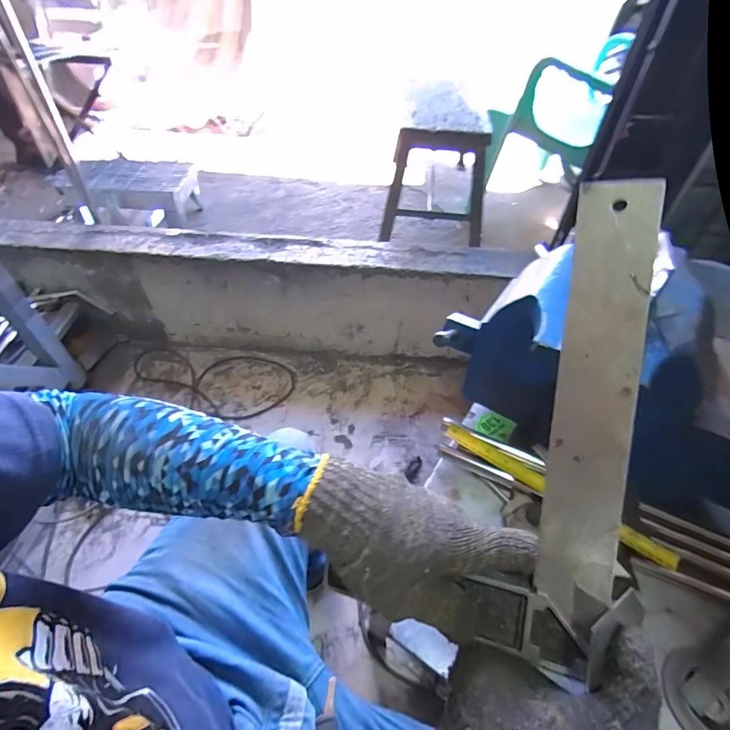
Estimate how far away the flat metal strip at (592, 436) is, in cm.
25.3
